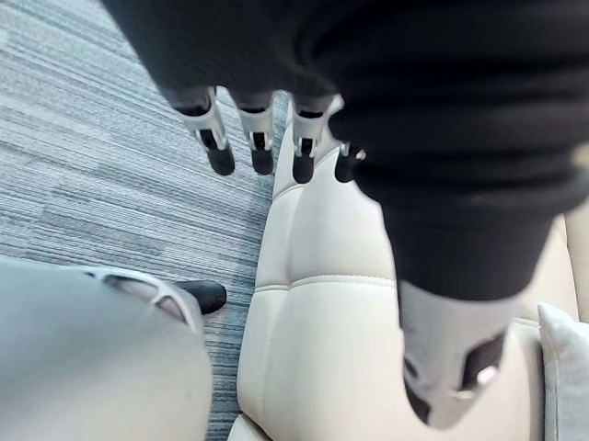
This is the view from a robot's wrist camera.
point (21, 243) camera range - 449 mm.
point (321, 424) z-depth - 256 mm.
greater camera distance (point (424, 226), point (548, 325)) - Point (548, 325).
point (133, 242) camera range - 522 mm.
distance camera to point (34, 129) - 492 mm.
